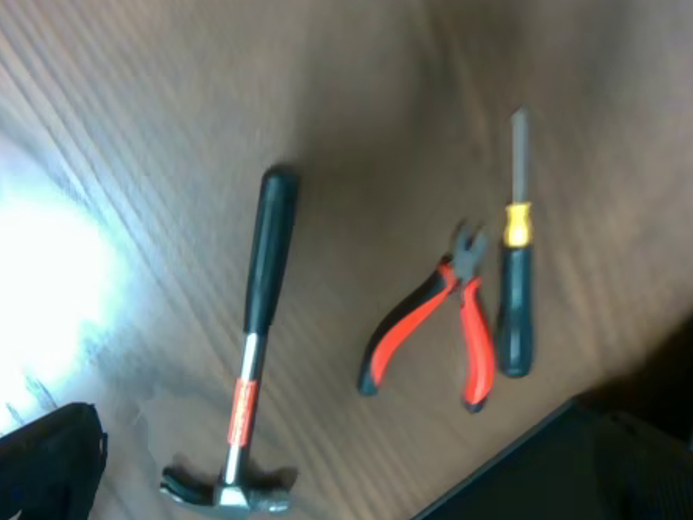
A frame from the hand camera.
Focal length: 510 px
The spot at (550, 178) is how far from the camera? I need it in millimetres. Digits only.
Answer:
287
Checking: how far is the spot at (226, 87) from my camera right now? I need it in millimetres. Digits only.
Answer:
237
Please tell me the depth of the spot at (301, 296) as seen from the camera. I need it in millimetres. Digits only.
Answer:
264
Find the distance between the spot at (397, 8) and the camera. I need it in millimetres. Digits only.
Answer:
249
